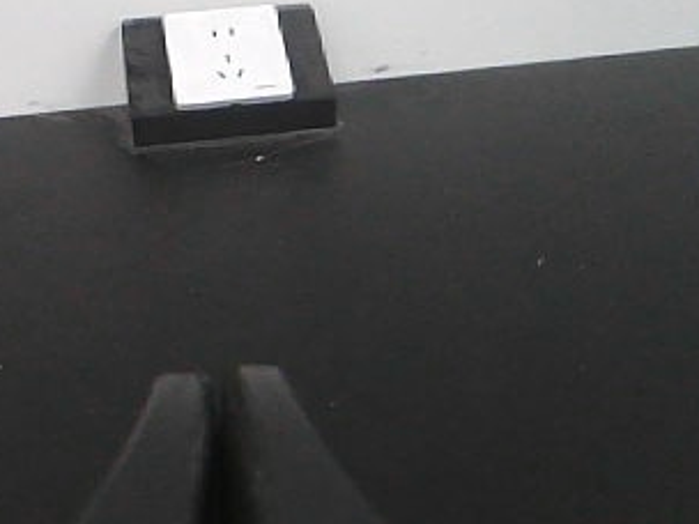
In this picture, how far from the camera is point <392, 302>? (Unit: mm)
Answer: 597 mm
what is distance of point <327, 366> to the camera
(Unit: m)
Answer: 0.545 m
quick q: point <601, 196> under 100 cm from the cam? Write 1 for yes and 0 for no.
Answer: 1
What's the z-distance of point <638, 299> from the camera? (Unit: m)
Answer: 0.600 m
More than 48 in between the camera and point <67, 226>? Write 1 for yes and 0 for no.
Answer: 0
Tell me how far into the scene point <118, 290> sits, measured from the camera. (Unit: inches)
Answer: 23.9 in
